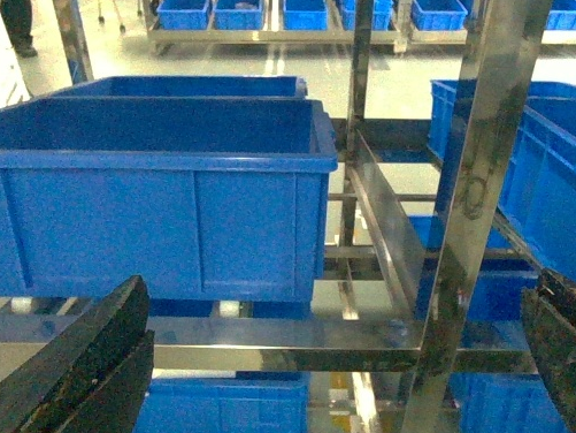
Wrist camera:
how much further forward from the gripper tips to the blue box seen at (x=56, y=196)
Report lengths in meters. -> Roughly 0.317 m.
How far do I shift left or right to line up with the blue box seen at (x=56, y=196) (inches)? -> Left 9.9 in.
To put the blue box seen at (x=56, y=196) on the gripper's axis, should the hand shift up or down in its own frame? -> Down.
